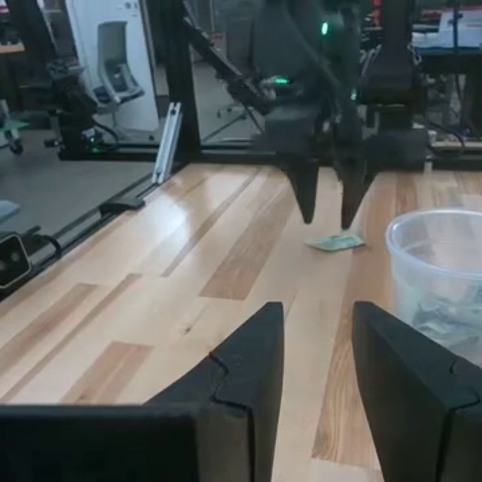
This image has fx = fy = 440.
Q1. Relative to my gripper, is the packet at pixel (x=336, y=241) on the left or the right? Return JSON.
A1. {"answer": "right"}

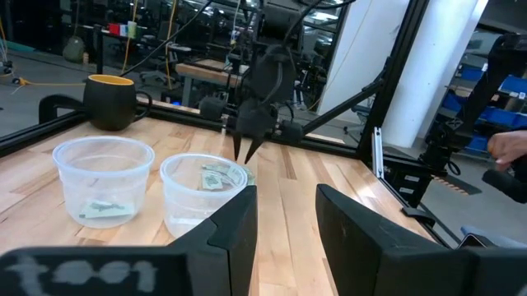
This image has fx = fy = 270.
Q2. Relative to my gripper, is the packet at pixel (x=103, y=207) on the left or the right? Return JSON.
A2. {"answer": "left"}

